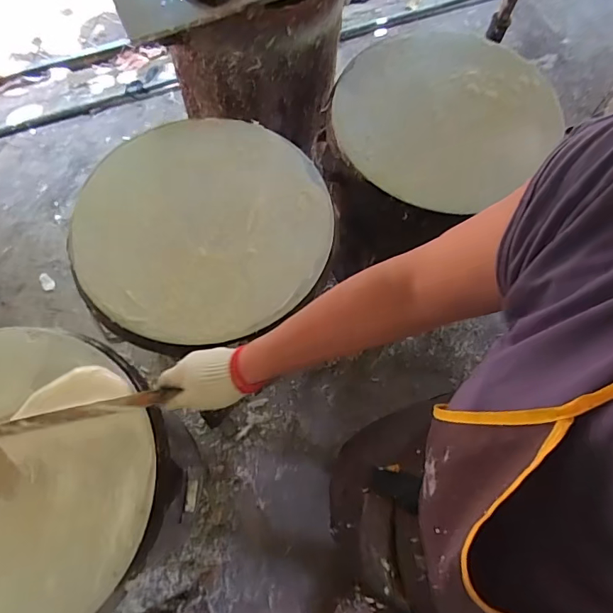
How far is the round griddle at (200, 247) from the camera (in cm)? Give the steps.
Endpoints: (68, 232), (333, 232)
Actual size ≈ 39.8 cm
Apparent size = 333 - 68 = 265 px
Focal length ≈ 460 px
Distance = focal length * actual size / apparent size = 460 * 39.8 / 265 = 69.1 cm
